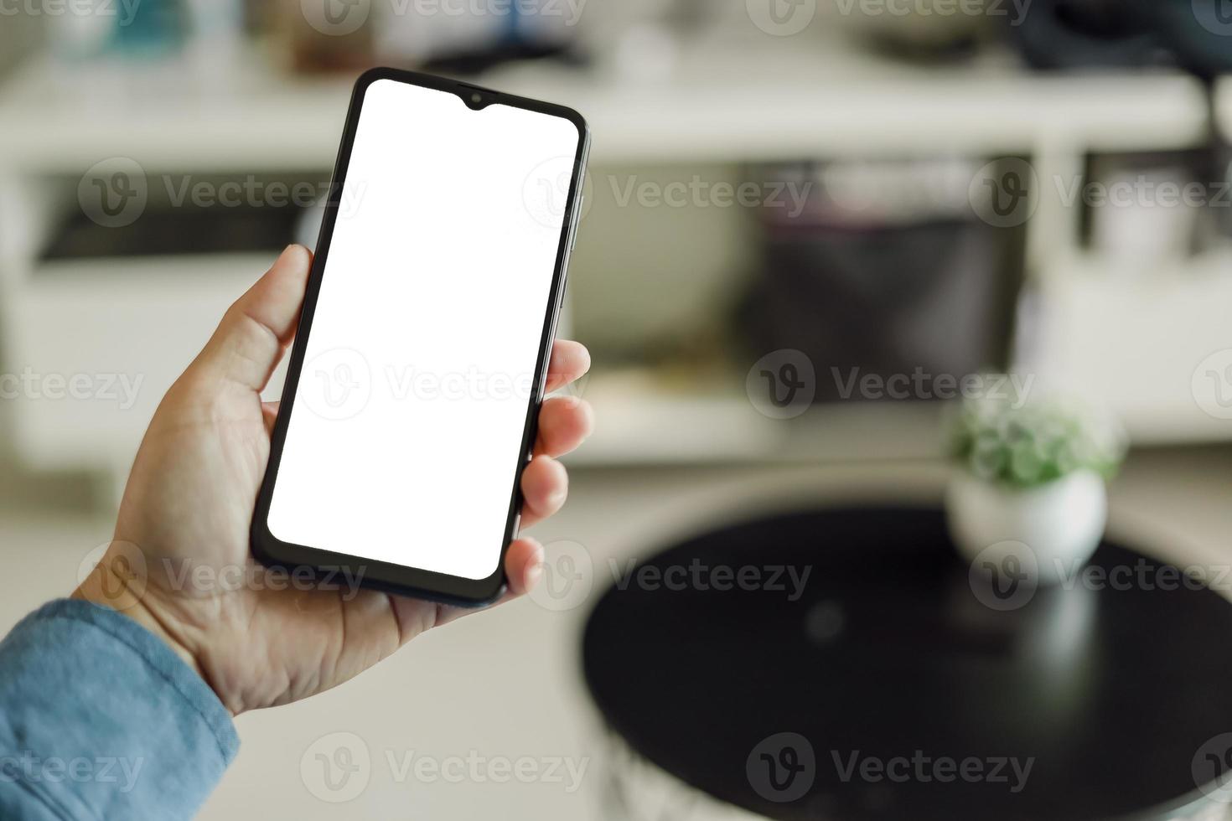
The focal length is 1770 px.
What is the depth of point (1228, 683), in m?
0.62
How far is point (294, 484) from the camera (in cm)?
53.8
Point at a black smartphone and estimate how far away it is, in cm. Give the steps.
Pixel: (425, 338)
Endpoints: (370, 585), (477, 86)
Apparent span = sqrt((477 - 370)**2 + (585 - 86)**2) = 510 px
Real span ~ 15.8 cm
Depth = focal length * real span / apparent span = 1770 * 15.8 / 510 = 54.8 cm
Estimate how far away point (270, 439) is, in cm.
54.7
